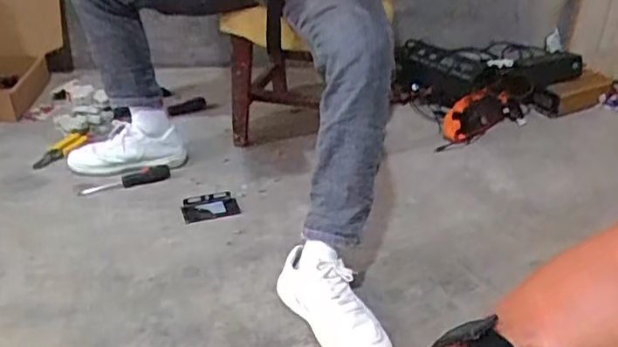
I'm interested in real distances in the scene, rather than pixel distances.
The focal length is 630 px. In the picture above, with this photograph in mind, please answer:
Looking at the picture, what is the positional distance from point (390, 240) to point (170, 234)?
426mm

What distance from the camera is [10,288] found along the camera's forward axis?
107.9cm

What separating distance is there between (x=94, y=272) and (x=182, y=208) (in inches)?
9.03

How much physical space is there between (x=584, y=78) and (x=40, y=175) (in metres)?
1.39

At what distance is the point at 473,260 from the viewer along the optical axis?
1.17 meters

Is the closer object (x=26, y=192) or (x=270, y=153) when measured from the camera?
(x=26, y=192)

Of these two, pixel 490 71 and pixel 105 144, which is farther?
pixel 490 71

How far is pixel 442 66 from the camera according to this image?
1629 millimetres

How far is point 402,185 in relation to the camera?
1.35 m

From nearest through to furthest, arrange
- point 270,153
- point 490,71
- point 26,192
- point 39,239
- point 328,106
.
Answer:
point 328,106 → point 39,239 → point 26,192 → point 270,153 → point 490,71

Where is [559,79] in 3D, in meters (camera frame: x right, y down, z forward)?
(0.671, -0.251, 1.676)

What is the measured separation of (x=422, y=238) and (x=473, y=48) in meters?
0.69

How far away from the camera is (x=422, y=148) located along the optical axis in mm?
1478

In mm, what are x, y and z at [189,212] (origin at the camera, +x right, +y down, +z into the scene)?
(-239, 78, 1259)

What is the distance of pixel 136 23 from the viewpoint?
4.468ft

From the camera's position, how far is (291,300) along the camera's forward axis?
1041 millimetres

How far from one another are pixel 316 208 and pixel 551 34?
1099 millimetres

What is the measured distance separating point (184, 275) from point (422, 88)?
82.9 centimetres

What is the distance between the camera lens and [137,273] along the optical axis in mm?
1101

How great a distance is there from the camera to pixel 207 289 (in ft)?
3.58

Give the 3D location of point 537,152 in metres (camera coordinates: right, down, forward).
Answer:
(0.547, -0.051, 1.503)

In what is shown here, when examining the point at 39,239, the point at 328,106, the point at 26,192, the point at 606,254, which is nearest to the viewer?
the point at 606,254

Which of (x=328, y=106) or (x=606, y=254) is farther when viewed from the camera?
(x=328, y=106)
